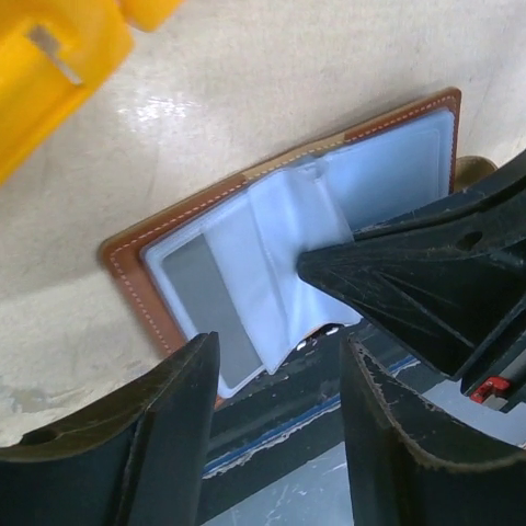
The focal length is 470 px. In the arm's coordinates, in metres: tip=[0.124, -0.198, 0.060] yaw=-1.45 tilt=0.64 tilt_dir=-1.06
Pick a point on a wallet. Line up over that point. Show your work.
Wallet: pixel (201, 263)
Going straight down, the gripper lands at: (210, 270)
Error right in the picture ≈ -0.003 m
Error up in the picture ≈ 0.004 m
Picture right, in the arm's axes = (cos(yaw), sin(yaw)) = (cos(-1.45), sin(-1.45)) = (0.121, -0.993)
Picture up, in the arm's axes = (-sin(yaw), cos(yaw)) = (0.993, 0.121)
Move = error right * picture right + error up * picture up = -0.003 * (0.121, -0.993) + 0.004 * (0.993, 0.121) = (0.004, 0.003) m
Target = tip + move = (0.124, -0.198) + (0.004, 0.003) = (0.128, -0.195) m
Length of the move = sqrt(0.004^2 + 0.003^2) = 0.005 m
Lined up to begin with (within 0.02 m)? 0.005 < 0.02, so yes
